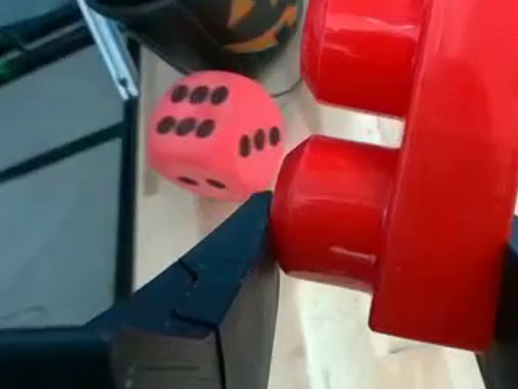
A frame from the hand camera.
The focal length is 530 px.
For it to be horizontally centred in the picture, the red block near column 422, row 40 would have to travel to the left.
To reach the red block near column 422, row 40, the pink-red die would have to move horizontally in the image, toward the right.
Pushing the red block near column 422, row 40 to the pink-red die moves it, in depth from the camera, farther
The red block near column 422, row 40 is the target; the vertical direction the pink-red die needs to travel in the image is up.
